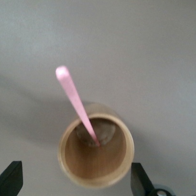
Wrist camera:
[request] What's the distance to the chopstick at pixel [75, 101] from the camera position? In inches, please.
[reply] About 5.4 inches from the camera.
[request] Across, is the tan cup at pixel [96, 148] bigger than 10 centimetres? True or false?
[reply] False
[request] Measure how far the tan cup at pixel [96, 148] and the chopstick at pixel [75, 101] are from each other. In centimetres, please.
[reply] Looks like 18.6 centimetres.
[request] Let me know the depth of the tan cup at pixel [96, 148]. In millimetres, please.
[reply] 302 millimetres or so.
